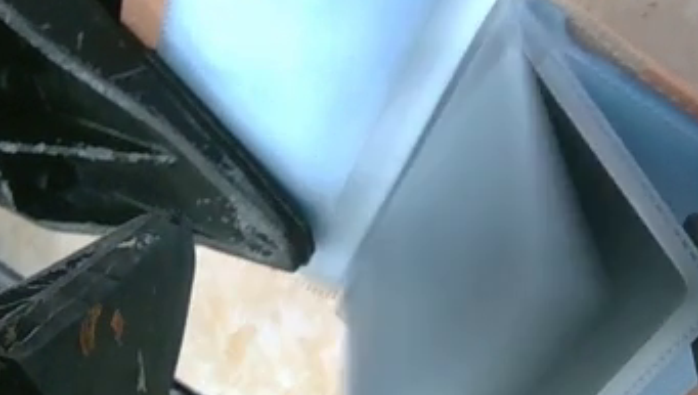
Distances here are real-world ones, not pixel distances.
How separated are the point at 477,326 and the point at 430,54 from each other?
2.00 inches

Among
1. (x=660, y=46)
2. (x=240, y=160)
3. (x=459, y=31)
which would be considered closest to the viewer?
(x=459, y=31)

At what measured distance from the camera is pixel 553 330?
0.433 feet

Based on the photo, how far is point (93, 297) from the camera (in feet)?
0.371

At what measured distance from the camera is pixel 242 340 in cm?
40.3

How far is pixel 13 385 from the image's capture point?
3.74 inches

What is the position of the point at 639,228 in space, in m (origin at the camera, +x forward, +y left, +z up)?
(0.126, -0.042, -0.004)

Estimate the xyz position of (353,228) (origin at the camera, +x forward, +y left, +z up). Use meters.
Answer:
(0.197, -0.001, -0.006)

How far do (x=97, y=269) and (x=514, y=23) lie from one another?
0.253ft

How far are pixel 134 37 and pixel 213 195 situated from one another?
0.128 ft

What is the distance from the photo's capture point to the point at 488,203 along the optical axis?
147 millimetres

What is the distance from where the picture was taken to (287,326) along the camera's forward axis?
0.383 m

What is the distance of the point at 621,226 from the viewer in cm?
12.8

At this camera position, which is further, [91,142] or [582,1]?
[582,1]

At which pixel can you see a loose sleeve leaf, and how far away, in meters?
[512, 328], 0.136 meters

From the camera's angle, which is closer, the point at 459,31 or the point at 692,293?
the point at 692,293

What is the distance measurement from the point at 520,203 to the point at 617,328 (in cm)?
2.4

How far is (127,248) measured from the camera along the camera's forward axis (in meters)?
0.128
